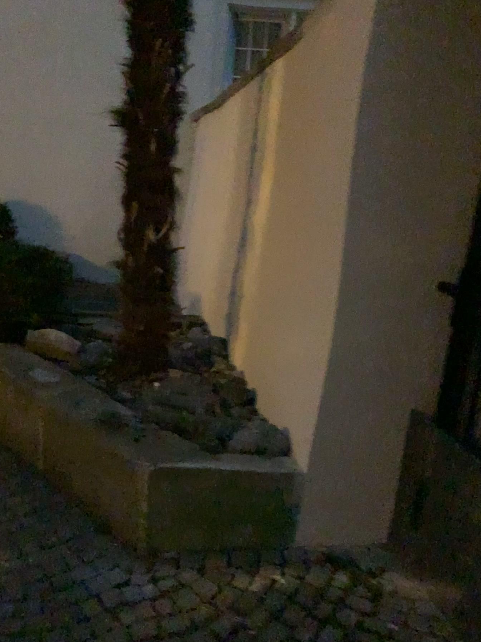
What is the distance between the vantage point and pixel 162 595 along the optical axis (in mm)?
1944

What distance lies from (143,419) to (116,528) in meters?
0.46

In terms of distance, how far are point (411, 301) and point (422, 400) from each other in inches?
15.2

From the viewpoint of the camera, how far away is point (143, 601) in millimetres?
1922

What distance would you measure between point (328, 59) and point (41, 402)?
2000 millimetres

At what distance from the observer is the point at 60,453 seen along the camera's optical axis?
269 centimetres

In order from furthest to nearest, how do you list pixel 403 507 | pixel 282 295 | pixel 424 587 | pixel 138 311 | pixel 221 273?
1. pixel 221 273
2. pixel 138 311
3. pixel 282 295
4. pixel 403 507
5. pixel 424 587

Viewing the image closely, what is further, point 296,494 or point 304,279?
point 304,279

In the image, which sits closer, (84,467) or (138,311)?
(84,467)

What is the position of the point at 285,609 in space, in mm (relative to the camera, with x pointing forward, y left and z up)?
(1890, -149, -949)

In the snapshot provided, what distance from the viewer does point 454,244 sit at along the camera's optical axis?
1982mm

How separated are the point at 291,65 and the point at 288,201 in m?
0.72

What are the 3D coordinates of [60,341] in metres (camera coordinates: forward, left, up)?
(3.32, 1.05, -0.12)

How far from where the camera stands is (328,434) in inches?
82.5

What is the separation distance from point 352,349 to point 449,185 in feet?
2.12

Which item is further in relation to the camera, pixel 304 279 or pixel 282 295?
pixel 282 295

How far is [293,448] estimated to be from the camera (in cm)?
234

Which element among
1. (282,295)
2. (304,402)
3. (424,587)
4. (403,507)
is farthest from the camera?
(282,295)

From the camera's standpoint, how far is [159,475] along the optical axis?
211 centimetres

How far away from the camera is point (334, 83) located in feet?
6.94

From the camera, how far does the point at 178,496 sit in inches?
83.6

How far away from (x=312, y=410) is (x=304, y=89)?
1454 mm

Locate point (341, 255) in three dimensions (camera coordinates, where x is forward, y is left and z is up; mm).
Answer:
(2009, -358, 232)
